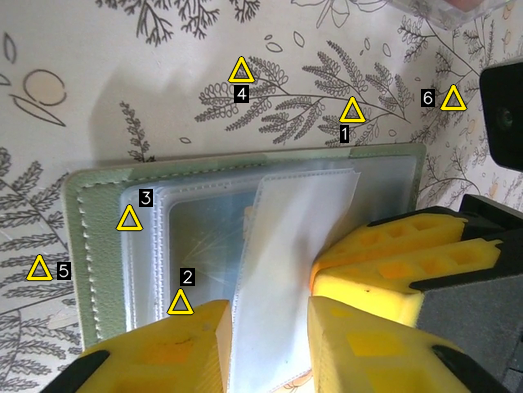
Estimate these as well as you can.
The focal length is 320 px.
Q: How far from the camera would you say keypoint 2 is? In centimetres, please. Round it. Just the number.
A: 10
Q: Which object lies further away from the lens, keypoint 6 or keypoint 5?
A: keypoint 6
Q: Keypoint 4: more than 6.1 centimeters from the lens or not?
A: Yes
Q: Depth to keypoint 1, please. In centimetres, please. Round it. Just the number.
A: 13
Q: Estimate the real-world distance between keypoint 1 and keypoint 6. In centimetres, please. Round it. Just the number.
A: 9
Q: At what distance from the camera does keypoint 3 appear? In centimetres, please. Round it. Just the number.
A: 8
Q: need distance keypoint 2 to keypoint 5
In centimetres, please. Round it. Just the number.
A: 4
